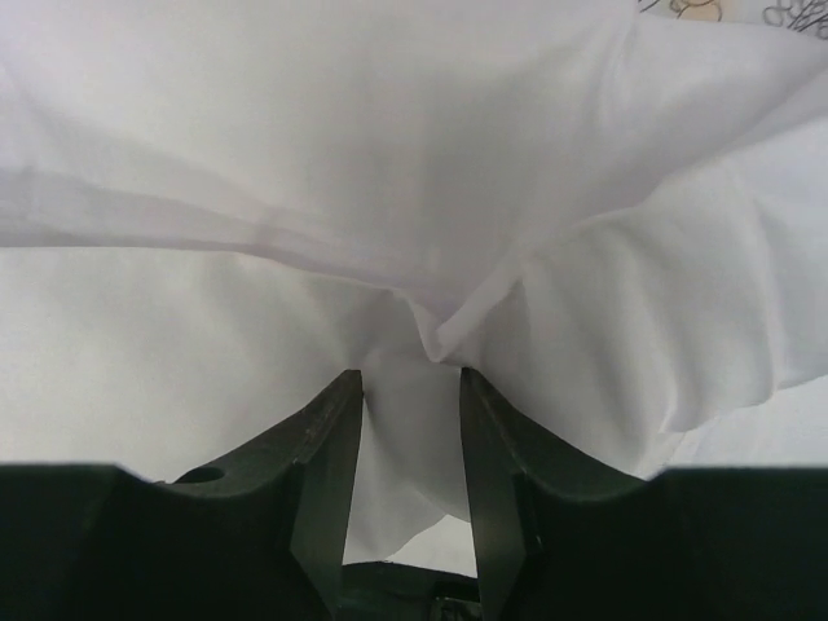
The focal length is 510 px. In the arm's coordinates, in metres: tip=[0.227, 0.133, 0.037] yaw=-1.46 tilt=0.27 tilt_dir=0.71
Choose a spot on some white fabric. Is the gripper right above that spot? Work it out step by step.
White fabric: pixel (562, 197)
Spot straight below the gripper: (411, 374)
Gap right in the image ≈ 0.037 m
Gap up in the image ≈ 0.051 m
Image right, in the arm's axes = (cos(yaw), sin(yaw)) = (cos(-1.46), sin(-1.46)) = (0.111, -0.994)
Image up, in the arm's axes = (-sin(yaw), cos(yaw)) = (0.994, 0.111)
Move = gap right * image right + gap up * image up = 0.037 * (0.111, -0.994) + 0.051 * (0.994, 0.111) = (0.055, -0.031) m
New position = tip + move = (0.227, 0.133) + (0.055, -0.031) = (0.282, 0.102) m
Length of the move = sqrt(0.055^2 + (-0.031)^2) = 0.063 m
Lined up (within 0.02 m)? 0.063 >= 0.02, so no
